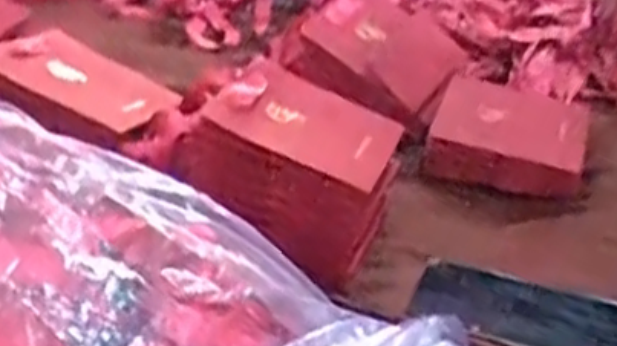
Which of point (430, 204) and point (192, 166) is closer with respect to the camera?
point (192, 166)

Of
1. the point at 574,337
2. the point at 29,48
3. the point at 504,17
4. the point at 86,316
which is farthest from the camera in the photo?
the point at 504,17

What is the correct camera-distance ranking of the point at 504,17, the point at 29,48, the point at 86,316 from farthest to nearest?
the point at 504,17, the point at 29,48, the point at 86,316

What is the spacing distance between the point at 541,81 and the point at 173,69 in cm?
42.3

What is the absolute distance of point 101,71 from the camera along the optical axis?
2.783 feet

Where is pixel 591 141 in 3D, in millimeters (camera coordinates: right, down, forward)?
(305, -33, 1061)

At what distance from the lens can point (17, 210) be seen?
1.632 ft

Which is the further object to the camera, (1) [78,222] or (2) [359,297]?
(2) [359,297]

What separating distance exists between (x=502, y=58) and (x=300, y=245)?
451 mm

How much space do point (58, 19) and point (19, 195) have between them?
741 millimetres

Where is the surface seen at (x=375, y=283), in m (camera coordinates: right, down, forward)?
(0.051, 0.084, 0.735)

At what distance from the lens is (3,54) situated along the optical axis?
0.769 metres

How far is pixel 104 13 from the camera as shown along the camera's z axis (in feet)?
4.017

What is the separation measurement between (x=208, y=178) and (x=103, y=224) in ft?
0.717

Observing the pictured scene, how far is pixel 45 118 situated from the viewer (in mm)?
742

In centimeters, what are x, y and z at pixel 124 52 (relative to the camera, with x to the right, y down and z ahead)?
(-22.4, -14.6, 117.7)

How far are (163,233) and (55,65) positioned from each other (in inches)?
13.82

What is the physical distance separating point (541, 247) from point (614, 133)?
0.286 metres

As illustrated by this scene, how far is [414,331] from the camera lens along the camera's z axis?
51.6 centimetres

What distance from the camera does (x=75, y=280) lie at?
47.2 cm

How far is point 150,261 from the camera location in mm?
502

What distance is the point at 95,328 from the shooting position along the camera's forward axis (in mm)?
455

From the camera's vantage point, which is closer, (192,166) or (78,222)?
(78,222)
